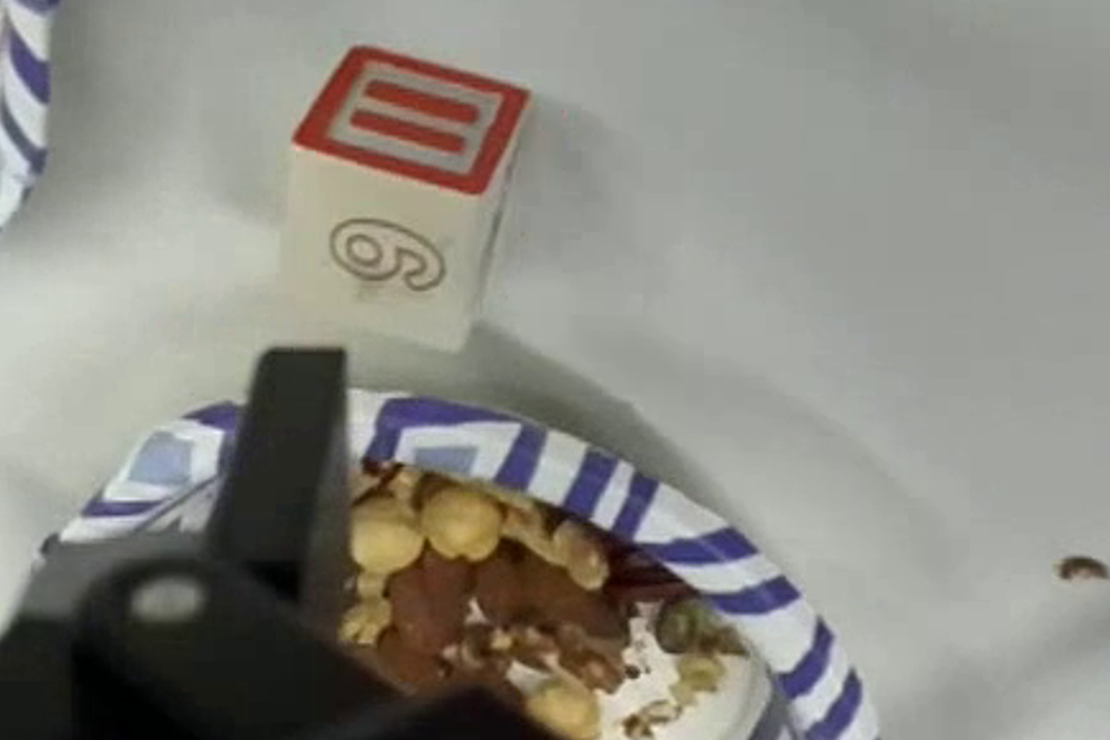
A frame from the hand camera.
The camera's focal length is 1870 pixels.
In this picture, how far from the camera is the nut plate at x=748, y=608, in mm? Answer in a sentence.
The range from the camera to the nut plate at x=748, y=608 is 286 millimetres.

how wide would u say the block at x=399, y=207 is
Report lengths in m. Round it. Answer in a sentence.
The estimated width of the block at x=399, y=207 is 0.03 metres.

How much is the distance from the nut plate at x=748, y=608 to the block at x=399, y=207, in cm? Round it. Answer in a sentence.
The real-world distance between the nut plate at x=748, y=608 and the block at x=399, y=207 is approximately 8 centimetres.

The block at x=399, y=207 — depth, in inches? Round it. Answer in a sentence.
The block at x=399, y=207 appears at a camera distance of 11 inches.

